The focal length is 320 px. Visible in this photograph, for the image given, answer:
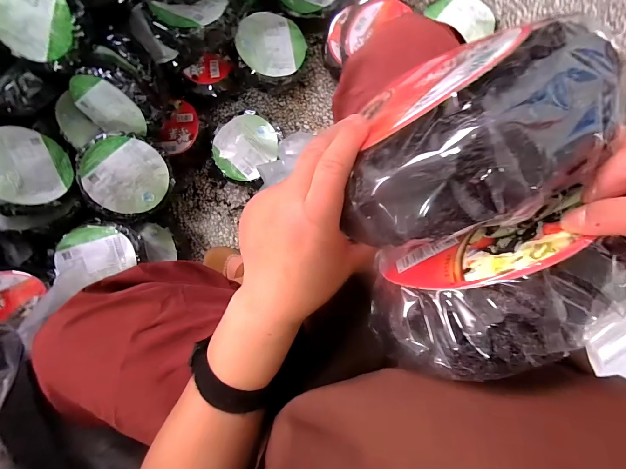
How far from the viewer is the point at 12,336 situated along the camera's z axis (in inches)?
14.68

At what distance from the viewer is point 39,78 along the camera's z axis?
0.623 metres

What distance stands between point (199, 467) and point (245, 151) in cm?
61.4

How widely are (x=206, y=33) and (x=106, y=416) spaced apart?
65.1 centimetres

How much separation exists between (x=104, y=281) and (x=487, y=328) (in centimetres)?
41.0

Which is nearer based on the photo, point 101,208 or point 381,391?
point 381,391

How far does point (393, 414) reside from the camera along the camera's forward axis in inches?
7.03

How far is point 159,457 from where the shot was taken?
24.2cm

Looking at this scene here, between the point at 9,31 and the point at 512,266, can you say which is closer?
the point at 512,266

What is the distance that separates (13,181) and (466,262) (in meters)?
0.813

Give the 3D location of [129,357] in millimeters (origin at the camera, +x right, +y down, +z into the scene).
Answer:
(-198, 133, 343)

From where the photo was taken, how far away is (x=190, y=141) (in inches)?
29.73

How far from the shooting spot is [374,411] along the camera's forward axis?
183mm

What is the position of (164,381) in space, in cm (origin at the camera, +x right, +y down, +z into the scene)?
(-17.0, 16.9, 36.4)

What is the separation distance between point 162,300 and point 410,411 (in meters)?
0.321

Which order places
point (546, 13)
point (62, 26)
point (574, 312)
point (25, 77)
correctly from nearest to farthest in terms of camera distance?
point (574, 312), point (62, 26), point (25, 77), point (546, 13)

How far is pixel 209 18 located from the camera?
610 mm

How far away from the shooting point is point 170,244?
0.775 metres

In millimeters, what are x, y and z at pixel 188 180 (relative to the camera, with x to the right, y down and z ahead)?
(-322, -140, 818)

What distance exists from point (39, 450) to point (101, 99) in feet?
1.938

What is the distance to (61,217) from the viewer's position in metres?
0.682

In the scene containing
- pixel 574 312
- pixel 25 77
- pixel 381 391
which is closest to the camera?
pixel 574 312

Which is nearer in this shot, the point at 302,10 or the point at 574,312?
the point at 574,312
